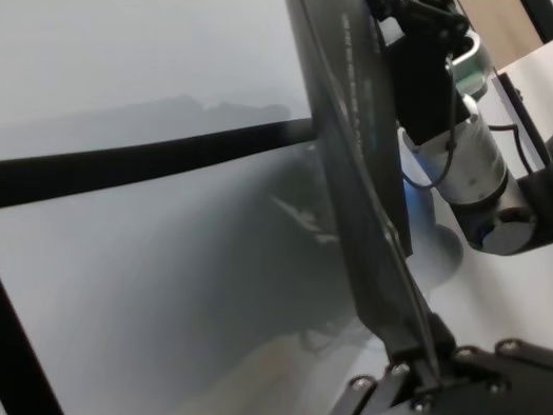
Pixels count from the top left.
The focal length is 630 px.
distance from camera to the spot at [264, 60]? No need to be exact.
41 cm.
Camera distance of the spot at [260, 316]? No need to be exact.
29 cm.
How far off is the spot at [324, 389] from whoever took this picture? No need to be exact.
31 cm.
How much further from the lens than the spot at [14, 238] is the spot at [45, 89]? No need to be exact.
4 cm.
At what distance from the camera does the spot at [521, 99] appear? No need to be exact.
140 cm.
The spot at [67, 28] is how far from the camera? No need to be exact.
27 cm.
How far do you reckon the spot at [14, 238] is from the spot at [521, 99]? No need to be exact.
137 cm.
